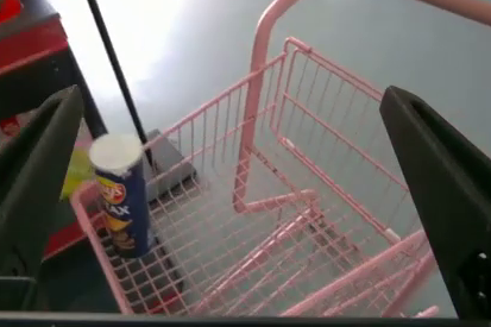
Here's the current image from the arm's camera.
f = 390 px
The true width of the white lid is 0.07 meters.
The picture puts the white lid at a depth of 0.50 meters.
